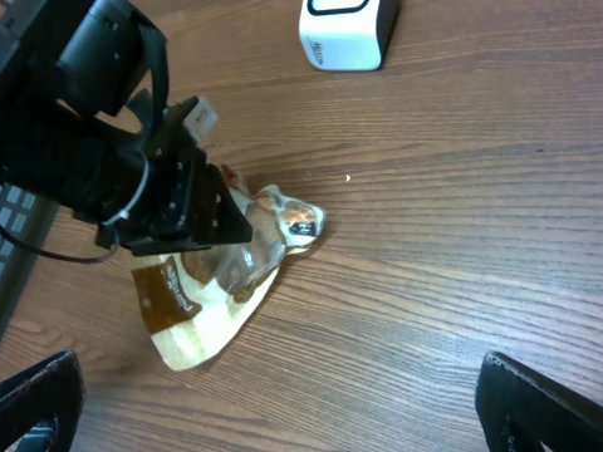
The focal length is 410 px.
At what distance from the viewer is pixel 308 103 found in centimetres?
48.1

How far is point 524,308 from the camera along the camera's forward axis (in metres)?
0.320

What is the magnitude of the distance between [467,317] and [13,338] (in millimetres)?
598

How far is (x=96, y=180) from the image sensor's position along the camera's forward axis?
24.1cm

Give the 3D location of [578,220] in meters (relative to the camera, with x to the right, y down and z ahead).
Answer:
(0.214, -0.004, 0.326)

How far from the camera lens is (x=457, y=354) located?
0.327m

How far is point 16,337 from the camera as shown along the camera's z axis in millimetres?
555

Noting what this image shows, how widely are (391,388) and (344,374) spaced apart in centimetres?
4.1

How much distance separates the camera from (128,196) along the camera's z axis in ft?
0.855

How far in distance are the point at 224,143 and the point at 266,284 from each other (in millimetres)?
207

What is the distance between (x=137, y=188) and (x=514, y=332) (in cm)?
29.4

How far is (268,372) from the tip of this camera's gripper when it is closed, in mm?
310

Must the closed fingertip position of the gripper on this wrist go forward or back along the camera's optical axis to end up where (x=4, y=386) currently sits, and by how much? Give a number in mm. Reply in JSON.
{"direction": "back", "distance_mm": 24}

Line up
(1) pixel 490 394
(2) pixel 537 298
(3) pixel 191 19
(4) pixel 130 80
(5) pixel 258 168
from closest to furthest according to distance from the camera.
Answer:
1. (1) pixel 490 394
2. (4) pixel 130 80
3. (2) pixel 537 298
4. (5) pixel 258 168
5. (3) pixel 191 19

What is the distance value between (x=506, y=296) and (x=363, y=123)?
221 mm

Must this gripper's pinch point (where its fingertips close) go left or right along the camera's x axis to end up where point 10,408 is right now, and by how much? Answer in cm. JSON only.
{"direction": "left", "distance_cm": 4.5}

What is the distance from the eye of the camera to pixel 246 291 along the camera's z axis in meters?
0.412

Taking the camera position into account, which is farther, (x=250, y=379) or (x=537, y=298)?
(x=250, y=379)

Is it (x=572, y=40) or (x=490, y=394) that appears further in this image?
(x=572, y=40)

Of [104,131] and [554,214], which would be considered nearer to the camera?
[104,131]

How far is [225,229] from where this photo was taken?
334mm

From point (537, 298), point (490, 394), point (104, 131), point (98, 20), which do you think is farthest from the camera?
point (537, 298)

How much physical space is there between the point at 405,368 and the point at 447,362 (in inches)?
1.33

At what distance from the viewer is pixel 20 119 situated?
0.664ft

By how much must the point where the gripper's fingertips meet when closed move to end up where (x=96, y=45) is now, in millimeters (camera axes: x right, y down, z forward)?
(-102, -129, 111)

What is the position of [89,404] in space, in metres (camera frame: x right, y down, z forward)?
(-0.247, 0.209, 0.459)

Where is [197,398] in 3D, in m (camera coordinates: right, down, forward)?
(-0.105, 0.174, 0.405)
